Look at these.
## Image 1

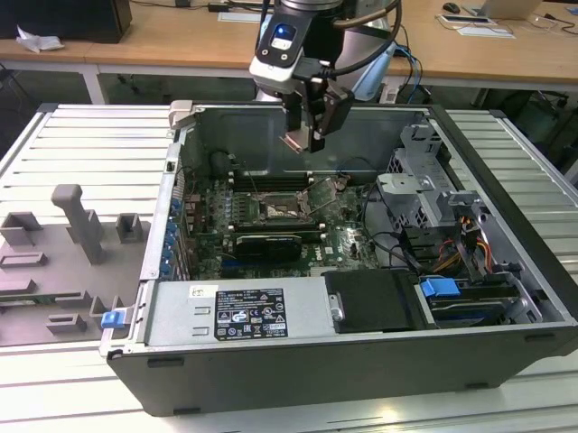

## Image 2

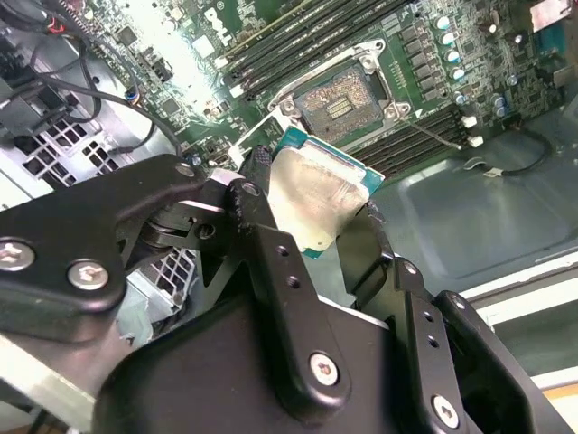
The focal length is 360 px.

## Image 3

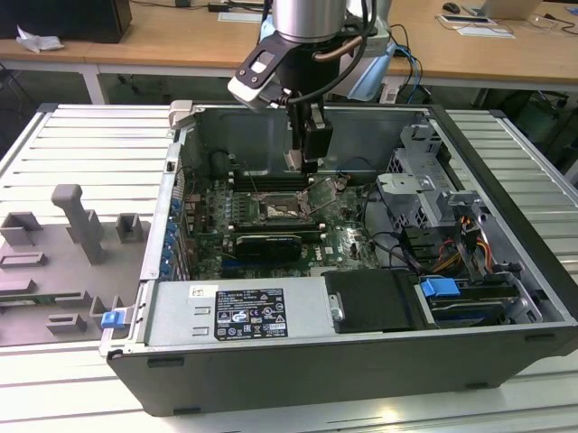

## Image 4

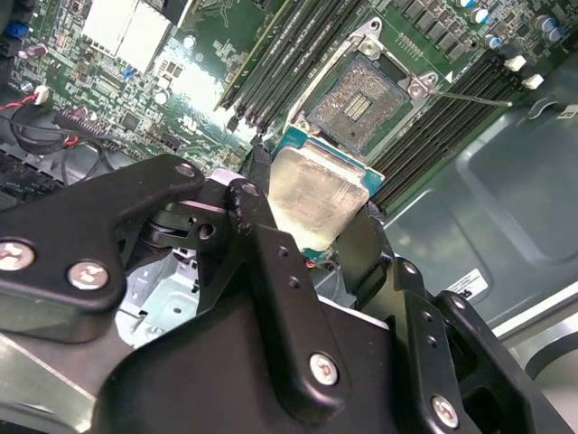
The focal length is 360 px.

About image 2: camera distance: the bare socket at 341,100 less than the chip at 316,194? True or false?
false
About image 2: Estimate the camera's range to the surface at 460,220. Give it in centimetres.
Close to 26.8 cm.
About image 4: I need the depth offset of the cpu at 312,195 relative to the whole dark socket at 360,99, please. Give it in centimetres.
Approximately -11.4 cm.
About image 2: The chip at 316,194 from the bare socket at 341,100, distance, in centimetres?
The distance is about 17.2 cm.
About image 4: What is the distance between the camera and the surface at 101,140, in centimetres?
The surface at 101,140 sits about 28.4 cm away.
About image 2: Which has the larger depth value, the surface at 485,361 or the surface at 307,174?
The surface at 307,174 is the farther one.
